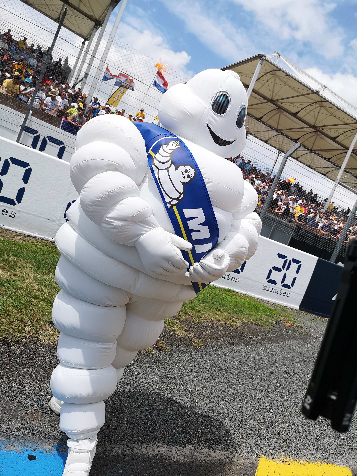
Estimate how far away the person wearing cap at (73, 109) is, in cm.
692.2
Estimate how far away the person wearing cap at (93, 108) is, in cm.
693.0
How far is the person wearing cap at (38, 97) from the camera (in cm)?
601.6
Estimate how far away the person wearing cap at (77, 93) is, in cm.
726.6
